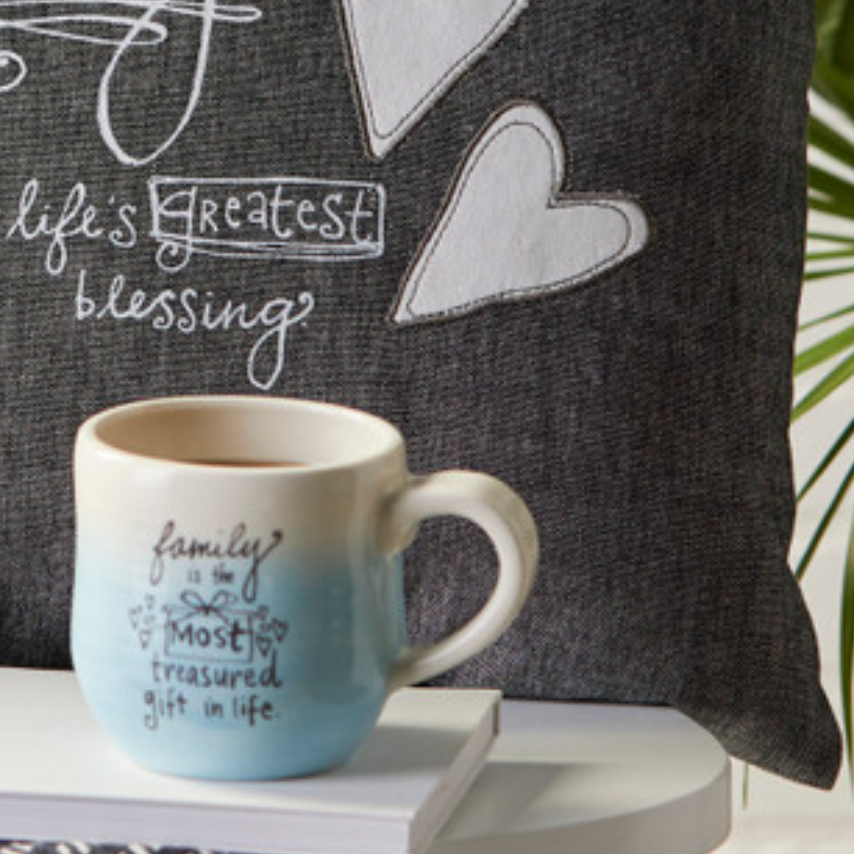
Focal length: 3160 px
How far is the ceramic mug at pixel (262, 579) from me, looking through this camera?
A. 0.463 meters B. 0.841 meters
B.
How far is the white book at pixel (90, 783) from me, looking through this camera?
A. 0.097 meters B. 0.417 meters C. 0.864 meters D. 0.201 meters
C.
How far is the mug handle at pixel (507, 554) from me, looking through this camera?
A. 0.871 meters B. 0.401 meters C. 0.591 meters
A.
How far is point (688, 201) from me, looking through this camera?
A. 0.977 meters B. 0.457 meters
A.
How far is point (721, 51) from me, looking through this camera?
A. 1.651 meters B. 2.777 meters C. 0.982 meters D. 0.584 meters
C.
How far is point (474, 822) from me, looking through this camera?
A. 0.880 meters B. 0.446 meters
A.
